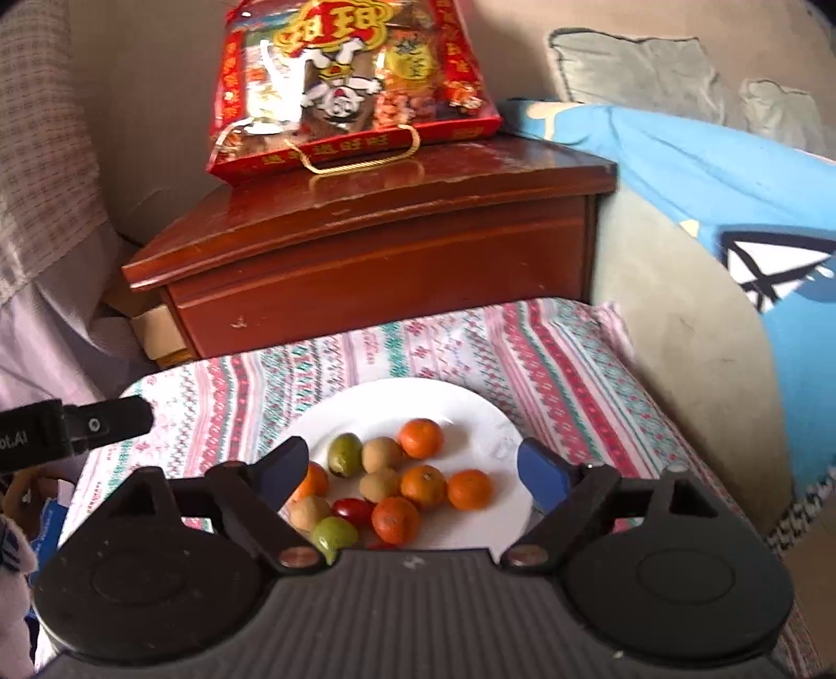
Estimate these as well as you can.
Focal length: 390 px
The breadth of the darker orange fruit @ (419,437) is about 31mm.
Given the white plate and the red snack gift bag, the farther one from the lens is the red snack gift bag.
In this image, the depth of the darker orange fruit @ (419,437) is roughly 278mm.
